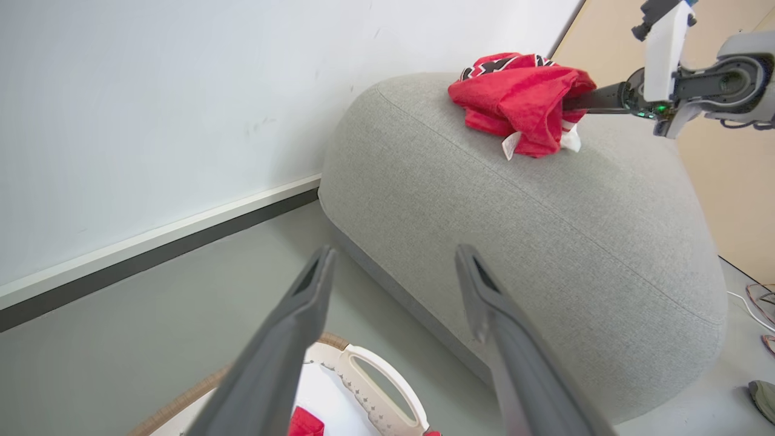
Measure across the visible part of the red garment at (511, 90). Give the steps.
Actual size ≈ 14.0 cm
Endpoints: (470, 67), (569, 122)
Size in pixels = √((569 − 470)² + (122 − 67)²) = 113 px
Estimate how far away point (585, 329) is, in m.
0.31
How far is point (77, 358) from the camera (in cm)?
34.5
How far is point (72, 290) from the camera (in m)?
0.38
